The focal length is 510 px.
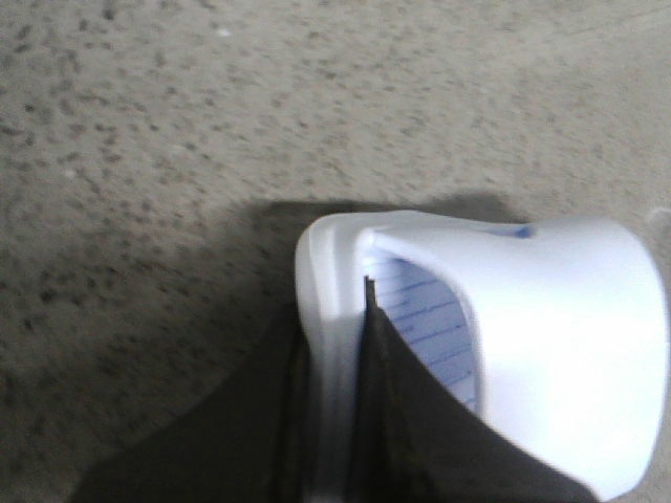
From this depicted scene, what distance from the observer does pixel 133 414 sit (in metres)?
0.118

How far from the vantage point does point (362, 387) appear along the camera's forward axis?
107mm

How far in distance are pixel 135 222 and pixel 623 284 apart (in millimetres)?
153

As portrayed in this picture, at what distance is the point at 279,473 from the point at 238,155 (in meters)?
0.090

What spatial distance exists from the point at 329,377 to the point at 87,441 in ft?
0.178

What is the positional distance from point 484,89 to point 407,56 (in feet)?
0.149

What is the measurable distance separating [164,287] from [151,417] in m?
0.030

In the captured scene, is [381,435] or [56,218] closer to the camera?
[381,435]

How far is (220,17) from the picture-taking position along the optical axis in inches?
5.17

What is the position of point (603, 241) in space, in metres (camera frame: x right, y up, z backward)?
(0.095, -0.005, -0.184)

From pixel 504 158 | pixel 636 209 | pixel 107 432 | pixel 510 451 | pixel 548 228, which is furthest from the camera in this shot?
pixel 636 209

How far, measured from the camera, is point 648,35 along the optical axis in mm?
311

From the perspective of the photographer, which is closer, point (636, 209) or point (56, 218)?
point (56, 218)

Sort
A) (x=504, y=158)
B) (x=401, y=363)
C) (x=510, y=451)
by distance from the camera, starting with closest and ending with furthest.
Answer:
(x=510, y=451)
(x=401, y=363)
(x=504, y=158)

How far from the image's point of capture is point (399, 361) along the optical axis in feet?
0.309

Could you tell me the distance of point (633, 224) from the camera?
0.295 meters

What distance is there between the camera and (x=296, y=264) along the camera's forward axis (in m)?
0.130

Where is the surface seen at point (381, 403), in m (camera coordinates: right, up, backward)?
(0.007, -0.029, -0.084)

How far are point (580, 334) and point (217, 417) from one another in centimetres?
12.2

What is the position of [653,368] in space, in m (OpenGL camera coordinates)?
(0.104, -0.046, -0.170)

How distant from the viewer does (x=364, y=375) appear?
0.106 metres

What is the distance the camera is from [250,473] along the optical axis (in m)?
0.057
